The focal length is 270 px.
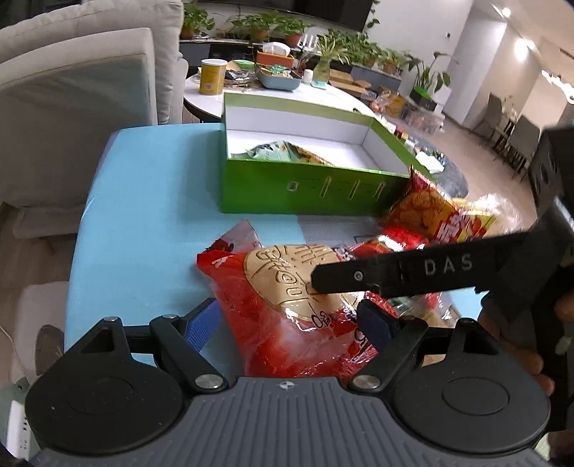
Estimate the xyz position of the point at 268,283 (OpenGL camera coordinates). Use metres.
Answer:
(-0.011, -0.025, -0.156)

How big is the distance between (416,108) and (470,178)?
887mm

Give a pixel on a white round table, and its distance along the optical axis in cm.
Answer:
[215,101], 73.5 cm

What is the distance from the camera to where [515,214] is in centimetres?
55.8

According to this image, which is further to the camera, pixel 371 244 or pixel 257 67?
pixel 257 67

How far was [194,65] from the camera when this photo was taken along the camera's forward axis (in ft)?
5.805

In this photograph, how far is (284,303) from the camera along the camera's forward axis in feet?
0.478

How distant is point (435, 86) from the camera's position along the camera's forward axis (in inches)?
93.00

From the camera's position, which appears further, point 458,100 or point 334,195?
point 458,100

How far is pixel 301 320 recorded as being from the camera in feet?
0.462

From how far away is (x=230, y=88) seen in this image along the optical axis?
828 millimetres

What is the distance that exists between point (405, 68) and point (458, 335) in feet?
10.630

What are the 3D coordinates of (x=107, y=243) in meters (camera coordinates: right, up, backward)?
(-0.177, -0.002, -0.222)

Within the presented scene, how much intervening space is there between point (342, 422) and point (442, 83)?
3432mm

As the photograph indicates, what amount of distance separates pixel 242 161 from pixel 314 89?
100.0 cm

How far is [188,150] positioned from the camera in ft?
1.155

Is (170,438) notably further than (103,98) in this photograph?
No

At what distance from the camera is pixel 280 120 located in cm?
41.8
